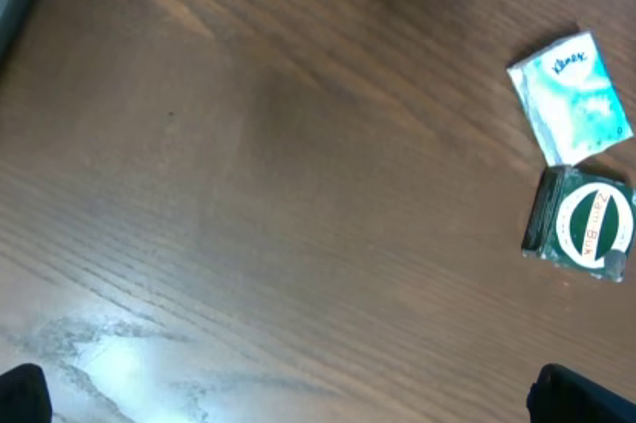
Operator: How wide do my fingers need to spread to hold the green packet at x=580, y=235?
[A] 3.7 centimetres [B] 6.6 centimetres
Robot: [B]
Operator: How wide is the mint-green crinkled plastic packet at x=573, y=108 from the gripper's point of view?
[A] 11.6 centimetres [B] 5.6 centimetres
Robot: [B]
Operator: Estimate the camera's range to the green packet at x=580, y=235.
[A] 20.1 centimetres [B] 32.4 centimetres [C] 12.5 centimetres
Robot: [B]
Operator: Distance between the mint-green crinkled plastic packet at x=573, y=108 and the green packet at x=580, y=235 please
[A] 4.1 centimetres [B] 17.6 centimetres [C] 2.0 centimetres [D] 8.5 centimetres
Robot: [D]
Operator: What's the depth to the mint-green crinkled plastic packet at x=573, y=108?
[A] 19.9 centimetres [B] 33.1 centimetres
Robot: [B]
